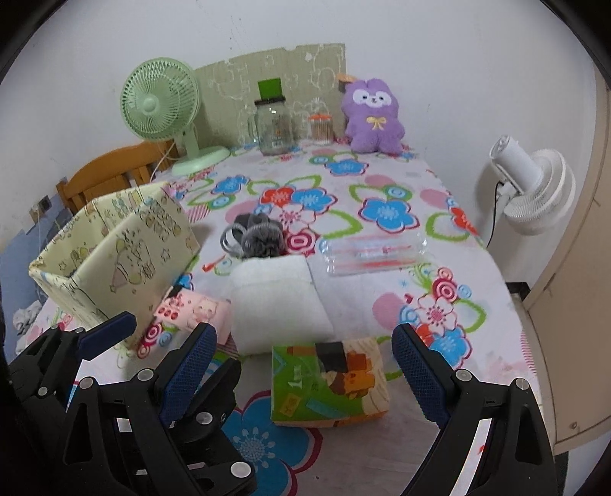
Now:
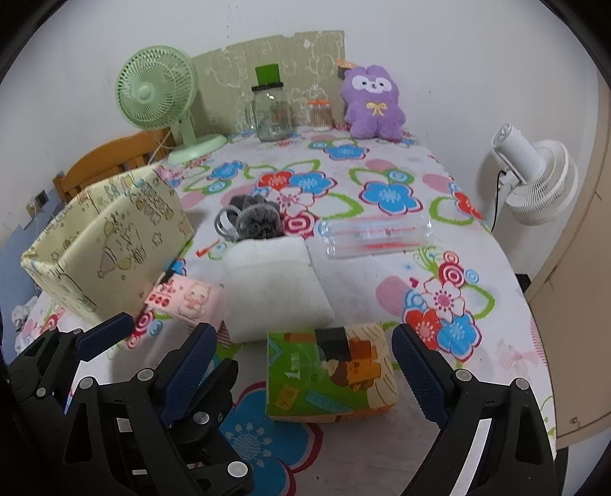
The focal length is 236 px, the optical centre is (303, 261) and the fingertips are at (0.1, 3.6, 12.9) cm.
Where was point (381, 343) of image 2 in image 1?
[375, 356]
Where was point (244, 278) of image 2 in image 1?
[249, 295]
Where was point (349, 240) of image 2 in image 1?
[348, 259]
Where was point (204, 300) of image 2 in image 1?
[212, 314]
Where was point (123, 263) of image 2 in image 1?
[134, 278]
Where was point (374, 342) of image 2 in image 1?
[369, 355]
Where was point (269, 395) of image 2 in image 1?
[273, 402]
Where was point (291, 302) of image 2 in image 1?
[293, 318]
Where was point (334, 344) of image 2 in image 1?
[332, 356]
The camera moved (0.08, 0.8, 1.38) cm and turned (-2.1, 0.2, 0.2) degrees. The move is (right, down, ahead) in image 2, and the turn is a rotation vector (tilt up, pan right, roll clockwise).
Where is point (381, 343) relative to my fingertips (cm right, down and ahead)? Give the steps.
In image 1: (375, 356)
Lens distortion: small
Without the rotation = (375, 356) rotated by (2.1, -0.2, -0.2) degrees = (373, 346)
Disparity in x = 373 - 381 = -8 px, too small to triangulate
Estimated depth ≈ 12.7 cm
Right of the camera ≈ 4.6 cm
Down from the camera ≈ 4.8 cm
From the fingertips = (right, down, depth) - fingertips = (4.6, 4.8, 12.7) - (0.1, 3.6, 12.9) = (4.5, 1.2, -0.2) cm
Between the fingers? maybe
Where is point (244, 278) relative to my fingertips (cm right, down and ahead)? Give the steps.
In image 1: (249, 295)
Lens distortion: small
Without the rotation = (249, 295) rotated by (2.1, -0.2, -0.2) degrees = (248, 286)
Disparity in y = 286 - 278 = 8 px, too small to triangulate
Estimated depth ≈ 16.9 cm
Right of the camera ≈ -4.4 cm
Down from the camera ≈ 1.2 cm
From the fingertips = (right, down, depth) - fingertips = (-4.4, 1.2, 16.9) - (0.1, 3.6, 12.9) = (-4.5, -2.4, 4.0) cm
Between the fingers? no
